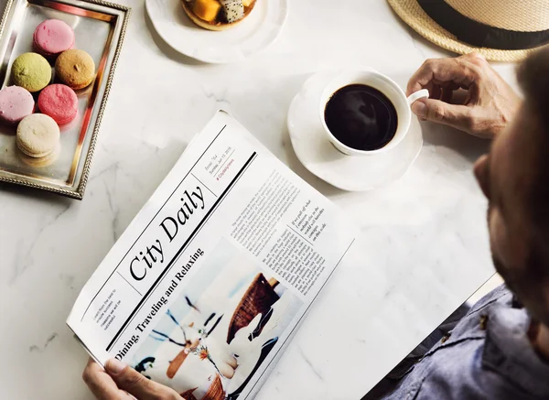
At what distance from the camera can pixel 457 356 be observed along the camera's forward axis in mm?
558

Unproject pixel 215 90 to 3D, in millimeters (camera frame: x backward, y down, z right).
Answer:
(-694, -148, -80)

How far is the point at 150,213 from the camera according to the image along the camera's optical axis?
614 millimetres

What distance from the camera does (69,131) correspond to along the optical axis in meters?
0.64

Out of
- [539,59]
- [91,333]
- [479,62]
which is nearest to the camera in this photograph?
[539,59]

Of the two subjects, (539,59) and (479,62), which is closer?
(539,59)

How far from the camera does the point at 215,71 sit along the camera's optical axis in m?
0.70

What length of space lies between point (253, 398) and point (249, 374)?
3cm

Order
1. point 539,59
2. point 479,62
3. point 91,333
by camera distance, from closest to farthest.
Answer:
point 539,59 < point 91,333 < point 479,62

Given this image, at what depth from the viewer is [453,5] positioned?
69cm

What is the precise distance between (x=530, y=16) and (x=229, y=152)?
0.42 metres

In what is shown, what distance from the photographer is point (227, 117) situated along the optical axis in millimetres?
647

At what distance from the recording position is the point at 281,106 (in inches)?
27.5

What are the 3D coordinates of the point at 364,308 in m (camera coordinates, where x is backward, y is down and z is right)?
(-0.65, 0.14, 0.11)

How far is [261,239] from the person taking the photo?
642 mm

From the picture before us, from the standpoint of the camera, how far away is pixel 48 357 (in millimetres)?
601

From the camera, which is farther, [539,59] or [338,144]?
[338,144]

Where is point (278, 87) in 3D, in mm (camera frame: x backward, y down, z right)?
(-704, -154, 6)

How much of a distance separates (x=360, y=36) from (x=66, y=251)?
0.49 metres

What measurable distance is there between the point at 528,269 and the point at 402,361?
373 millimetres

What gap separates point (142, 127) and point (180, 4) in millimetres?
179

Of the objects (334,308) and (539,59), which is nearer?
(539,59)

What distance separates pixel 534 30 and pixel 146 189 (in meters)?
0.55
